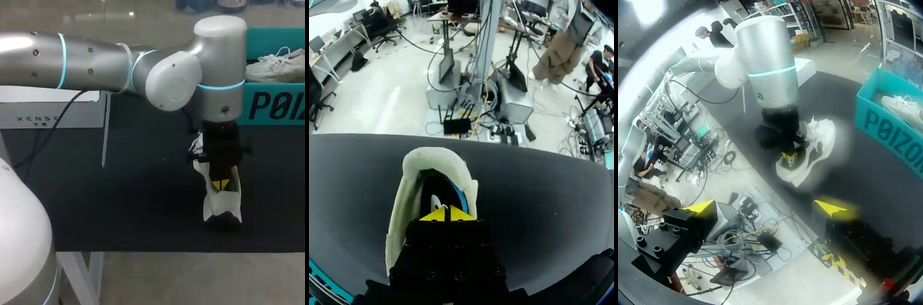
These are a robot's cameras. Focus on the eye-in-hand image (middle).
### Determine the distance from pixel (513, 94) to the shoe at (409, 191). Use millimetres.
957 mm

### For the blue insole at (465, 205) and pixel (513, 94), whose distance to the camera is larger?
pixel (513, 94)

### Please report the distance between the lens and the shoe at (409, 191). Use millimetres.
107 mm

